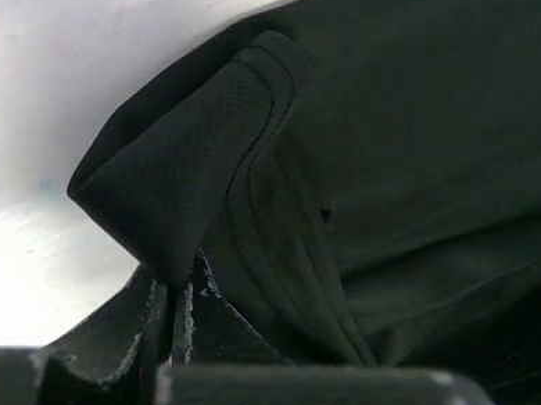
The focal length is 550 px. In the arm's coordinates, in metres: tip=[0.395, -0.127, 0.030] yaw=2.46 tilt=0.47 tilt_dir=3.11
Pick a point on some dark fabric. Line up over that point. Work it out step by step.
Dark fabric: pixel (396, 149)
Going straight down, the gripper lands at: (159, 220)
Gap right in the image ≈ 0.085 m
Gap up in the image ≈ 0.007 m
Image right, in the arm's axes = (cos(yaw), sin(yaw)) = (cos(2.46), sin(2.46)) = (-0.777, 0.630)
Image up, in the arm's axes = (-sin(yaw), cos(yaw)) = (-0.630, -0.777)
Move = gap right × image right + gap up × image up = 0.085 × (-0.777, 0.630) + 0.007 × (-0.630, -0.777) = (-0.070, 0.048) m
New position = tip + move = (0.395, -0.127) + (-0.070, 0.048) = (0.325, -0.079) m
Length of the move = √((-0.070)² + 0.048²) = 0.085 m
Lined up already (within 0.02 m)? 0.085 ≥ 0.02, so no
